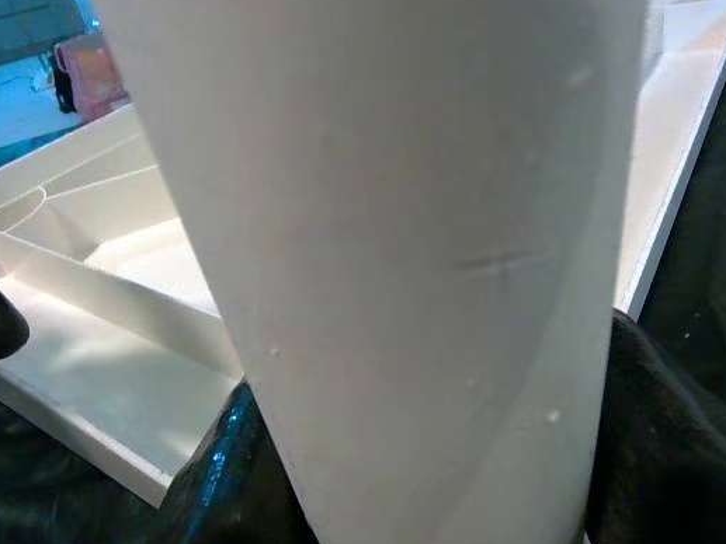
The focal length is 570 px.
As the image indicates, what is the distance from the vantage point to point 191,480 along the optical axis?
6.0 centimetres

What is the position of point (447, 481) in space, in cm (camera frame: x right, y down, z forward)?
(0.8, 2.0, 5.4)

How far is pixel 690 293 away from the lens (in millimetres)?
208

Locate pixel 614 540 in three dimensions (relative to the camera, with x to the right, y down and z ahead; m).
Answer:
(0.028, 0.029, 0.061)

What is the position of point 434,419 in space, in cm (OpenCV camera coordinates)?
(0.7, 1.4, 5.2)

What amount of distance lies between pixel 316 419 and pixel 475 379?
0.051 ft

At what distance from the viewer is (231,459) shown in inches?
2.34

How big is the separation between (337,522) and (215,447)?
1.5 centimetres

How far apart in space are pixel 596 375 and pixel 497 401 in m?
0.012

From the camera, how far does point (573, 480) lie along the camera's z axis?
6.0 cm

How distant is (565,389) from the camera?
0.177 feet

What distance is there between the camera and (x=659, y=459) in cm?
5.5

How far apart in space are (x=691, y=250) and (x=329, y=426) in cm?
22.3

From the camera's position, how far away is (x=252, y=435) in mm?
62

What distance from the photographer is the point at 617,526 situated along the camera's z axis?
6.0cm

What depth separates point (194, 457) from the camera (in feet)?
0.211

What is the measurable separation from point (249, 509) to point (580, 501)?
36 millimetres
